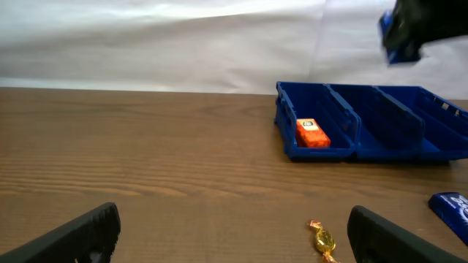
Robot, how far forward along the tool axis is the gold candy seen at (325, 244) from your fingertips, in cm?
approx. 11.1 cm
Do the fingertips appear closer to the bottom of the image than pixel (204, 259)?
no
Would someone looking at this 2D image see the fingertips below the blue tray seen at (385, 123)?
yes
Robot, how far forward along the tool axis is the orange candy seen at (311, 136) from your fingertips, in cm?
approx. 26.8 cm
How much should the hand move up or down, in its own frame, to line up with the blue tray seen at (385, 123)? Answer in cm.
down: 9.9 cm
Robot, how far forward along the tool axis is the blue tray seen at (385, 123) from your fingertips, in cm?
approx. 33.0 cm
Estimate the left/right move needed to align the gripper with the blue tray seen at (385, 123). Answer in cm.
right: 25.9 cm
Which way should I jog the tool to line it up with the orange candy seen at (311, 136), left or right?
right
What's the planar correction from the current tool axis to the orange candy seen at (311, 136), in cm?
right: 11.2 cm, down: 9.8 cm
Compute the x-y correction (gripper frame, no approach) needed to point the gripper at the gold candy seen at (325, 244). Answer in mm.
right: 98 mm, down: 149 mm
